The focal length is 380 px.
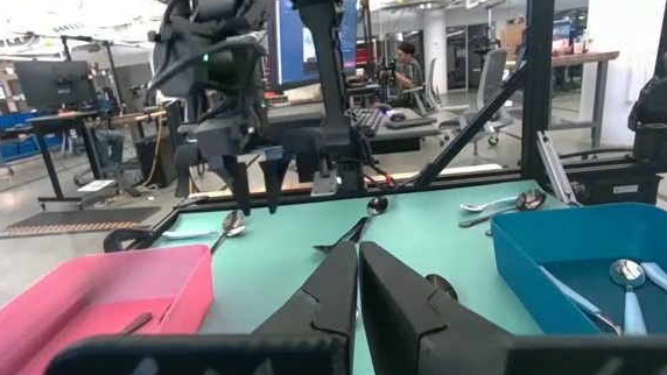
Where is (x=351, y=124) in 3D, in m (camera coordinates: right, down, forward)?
(0.034, -0.120, 0.720)

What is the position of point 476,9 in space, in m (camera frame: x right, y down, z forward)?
(1.674, -2.088, 4.469)

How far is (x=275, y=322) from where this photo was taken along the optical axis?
0.061 meters

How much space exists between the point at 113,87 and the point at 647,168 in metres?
5.026

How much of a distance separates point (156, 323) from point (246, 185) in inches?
7.69

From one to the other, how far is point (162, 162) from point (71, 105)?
103.6 cm

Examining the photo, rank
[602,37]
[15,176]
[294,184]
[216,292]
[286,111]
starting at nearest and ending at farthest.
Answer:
1. [216,292]
2. [294,184]
3. [286,111]
4. [602,37]
5. [15,176]

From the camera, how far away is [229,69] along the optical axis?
415 mm

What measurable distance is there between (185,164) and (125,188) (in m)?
4.025

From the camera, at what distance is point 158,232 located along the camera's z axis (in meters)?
0.685

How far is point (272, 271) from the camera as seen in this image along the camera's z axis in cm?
52.5

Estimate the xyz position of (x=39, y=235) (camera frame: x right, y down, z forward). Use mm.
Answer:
(-2566, 422, 3180)

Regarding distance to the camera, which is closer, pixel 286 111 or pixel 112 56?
pixel 286 111

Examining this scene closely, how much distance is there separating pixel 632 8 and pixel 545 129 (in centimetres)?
344.6

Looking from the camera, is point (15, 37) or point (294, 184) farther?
point (15, 37)

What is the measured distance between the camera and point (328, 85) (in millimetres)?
685

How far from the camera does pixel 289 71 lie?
103.9 cm

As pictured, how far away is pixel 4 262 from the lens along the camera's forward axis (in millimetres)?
2738

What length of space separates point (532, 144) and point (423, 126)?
0.464 meters

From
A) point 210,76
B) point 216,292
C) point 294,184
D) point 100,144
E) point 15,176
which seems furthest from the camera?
point 15,176

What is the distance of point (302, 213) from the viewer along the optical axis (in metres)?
0.730

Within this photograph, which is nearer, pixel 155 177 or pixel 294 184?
pixel 294 184

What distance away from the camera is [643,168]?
2.507ft
